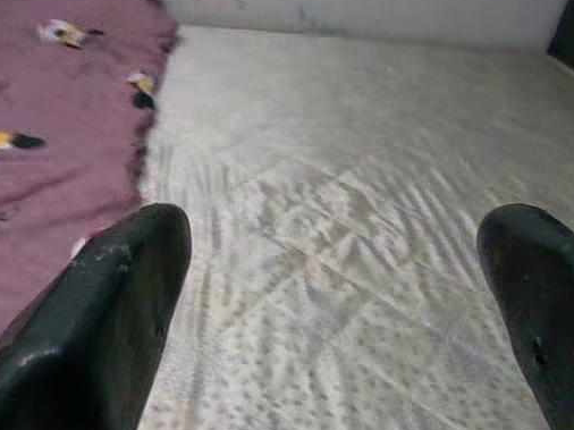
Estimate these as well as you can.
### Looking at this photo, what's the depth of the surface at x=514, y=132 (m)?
Approx. 0.994 m.

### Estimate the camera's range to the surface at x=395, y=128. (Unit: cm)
Approx. 94.6 cm.

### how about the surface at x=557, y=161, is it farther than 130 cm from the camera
No.

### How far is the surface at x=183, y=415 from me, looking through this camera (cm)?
Approx. 43.5 cm.

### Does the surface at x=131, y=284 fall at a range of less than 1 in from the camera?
No.

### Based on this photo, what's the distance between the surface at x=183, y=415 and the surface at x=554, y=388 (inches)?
Approx. 16.4 in.

